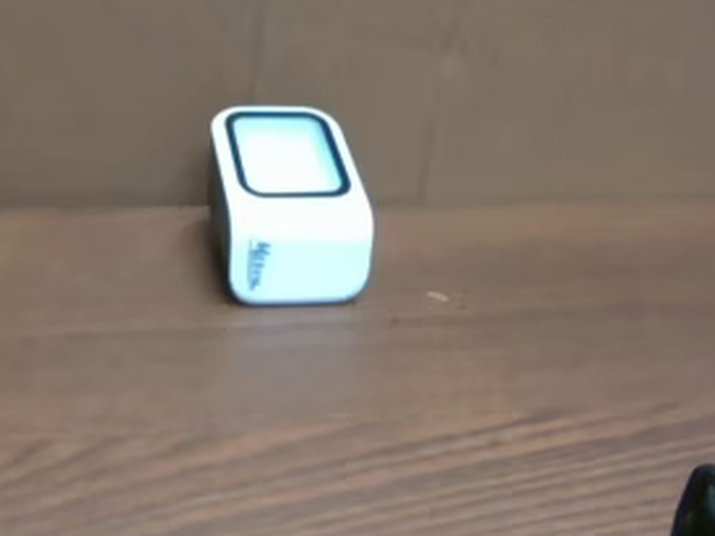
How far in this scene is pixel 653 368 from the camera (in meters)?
0.536

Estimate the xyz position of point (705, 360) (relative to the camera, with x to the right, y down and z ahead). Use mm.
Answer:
(200, 53, 551)

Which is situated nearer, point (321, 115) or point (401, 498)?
point (401, 498)

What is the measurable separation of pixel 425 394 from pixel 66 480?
0.197 m

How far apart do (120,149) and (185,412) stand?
0.252 metres

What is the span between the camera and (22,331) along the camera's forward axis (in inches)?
17.99

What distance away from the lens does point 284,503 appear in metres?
0.385

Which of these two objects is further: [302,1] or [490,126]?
[490,126]

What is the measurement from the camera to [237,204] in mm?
499

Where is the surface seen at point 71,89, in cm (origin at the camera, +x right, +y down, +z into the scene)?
(-20.0, -12.5, 56.5)

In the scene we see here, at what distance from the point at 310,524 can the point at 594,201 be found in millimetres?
453

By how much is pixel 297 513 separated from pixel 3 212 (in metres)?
0.334

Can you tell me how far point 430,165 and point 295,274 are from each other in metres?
0.210

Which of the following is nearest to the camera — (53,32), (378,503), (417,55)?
(378,503)

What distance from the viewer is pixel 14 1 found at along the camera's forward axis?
20.58 inches

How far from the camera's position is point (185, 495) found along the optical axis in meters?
0.377

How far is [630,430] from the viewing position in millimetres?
479

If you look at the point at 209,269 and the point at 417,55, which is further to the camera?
the point at 417,55

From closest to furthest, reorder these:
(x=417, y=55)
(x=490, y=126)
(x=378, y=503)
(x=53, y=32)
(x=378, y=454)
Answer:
(x=378, y=503) → (x=378, y=454) → (x=53, y=32) → (x=417, y=55) → (x=490, y=126)

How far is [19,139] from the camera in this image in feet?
1.869

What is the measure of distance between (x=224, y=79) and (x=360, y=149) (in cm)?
12.2

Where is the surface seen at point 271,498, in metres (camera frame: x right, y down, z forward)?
(-0.040, 0.103, 0.386)

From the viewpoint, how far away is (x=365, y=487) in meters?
0.403
